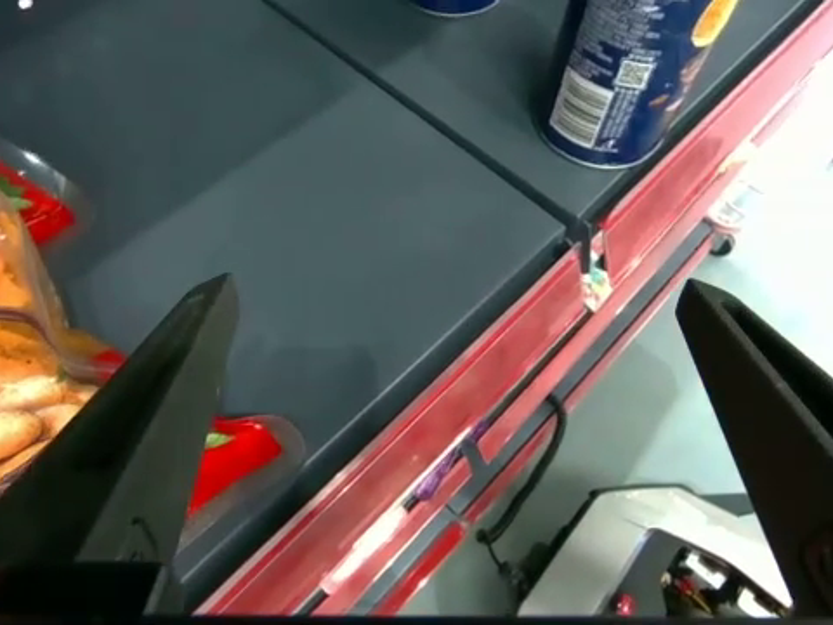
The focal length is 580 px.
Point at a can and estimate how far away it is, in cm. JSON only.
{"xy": [634, 44], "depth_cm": 23.2}
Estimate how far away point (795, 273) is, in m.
1.30
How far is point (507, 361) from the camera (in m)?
0.26
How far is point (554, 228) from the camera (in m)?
0.27
